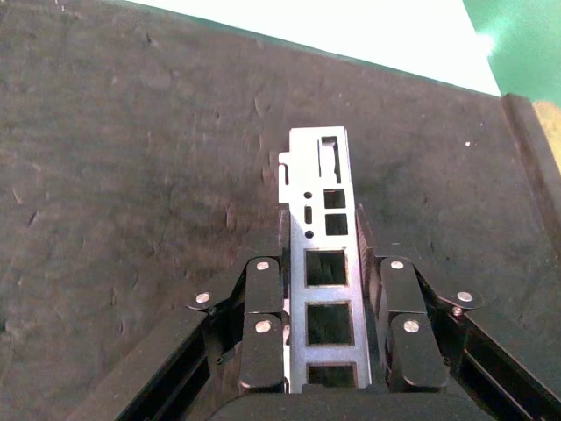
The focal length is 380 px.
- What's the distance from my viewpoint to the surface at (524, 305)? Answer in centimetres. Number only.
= 20.8
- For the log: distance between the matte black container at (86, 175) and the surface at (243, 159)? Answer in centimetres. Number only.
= 6.7
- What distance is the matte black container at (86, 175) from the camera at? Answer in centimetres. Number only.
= 15.9
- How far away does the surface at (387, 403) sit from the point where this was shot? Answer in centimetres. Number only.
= 6.7
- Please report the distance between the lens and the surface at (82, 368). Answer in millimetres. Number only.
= 130
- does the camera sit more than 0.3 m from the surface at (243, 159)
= No.
